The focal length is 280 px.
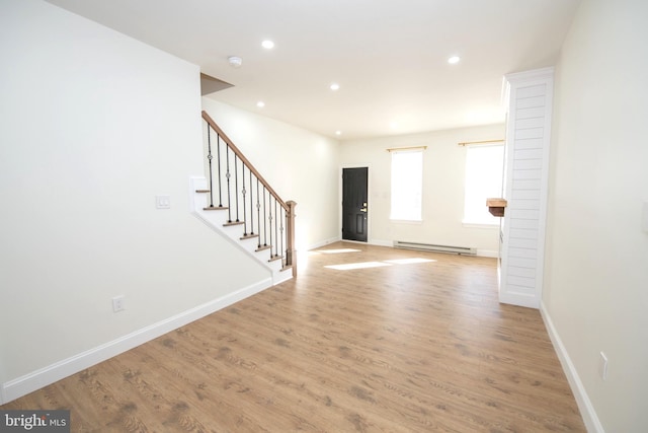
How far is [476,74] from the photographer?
3238 millimetres

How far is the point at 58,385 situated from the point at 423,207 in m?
6.38

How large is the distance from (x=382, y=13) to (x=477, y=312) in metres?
3.15

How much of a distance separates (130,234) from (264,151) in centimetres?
309

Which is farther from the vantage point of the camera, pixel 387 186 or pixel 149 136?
pixel 387 186

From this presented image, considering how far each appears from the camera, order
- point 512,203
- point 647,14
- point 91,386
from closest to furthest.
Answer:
point 647,14 < point 91,386 < point 512,203

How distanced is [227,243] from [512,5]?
3467 millimetres

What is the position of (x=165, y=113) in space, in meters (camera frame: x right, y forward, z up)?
(-1.57, 2.76, 1.02)

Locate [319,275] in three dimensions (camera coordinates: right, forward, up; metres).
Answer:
(-0.08, 4.65, -0.98)

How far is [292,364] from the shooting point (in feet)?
7.41

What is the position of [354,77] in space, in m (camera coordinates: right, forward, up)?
(0.37, 3.31, 1.64)

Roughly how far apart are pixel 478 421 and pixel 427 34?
2904 millimetres

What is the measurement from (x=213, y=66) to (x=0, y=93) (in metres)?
1.74

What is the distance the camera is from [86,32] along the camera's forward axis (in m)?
2.22

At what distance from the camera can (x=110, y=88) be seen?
7.75 feet

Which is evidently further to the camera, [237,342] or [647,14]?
[237,342]

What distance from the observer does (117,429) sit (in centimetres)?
165

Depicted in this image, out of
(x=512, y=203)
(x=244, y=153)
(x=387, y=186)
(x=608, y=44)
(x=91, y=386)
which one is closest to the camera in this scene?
(x=608, y=44)

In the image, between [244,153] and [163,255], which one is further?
[244,153]

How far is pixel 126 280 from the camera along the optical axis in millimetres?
2502

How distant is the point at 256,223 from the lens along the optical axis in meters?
4.97

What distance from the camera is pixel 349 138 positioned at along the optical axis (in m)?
7.19

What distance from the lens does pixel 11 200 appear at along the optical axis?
1887 millimetres
